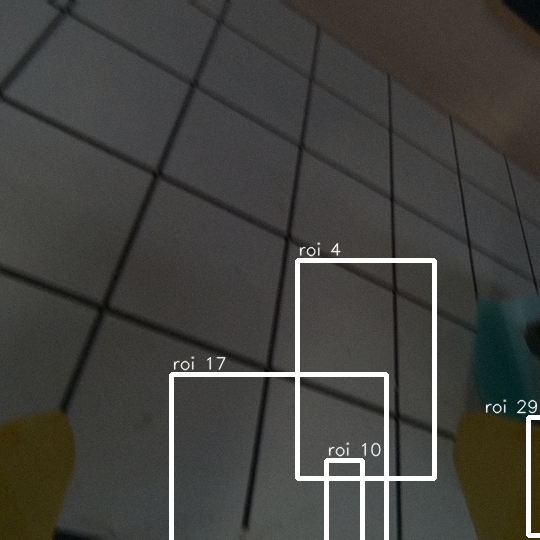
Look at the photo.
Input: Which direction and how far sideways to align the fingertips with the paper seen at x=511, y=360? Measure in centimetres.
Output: right by 20.6
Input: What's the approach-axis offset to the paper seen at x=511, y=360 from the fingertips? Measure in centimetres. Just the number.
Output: 22.5
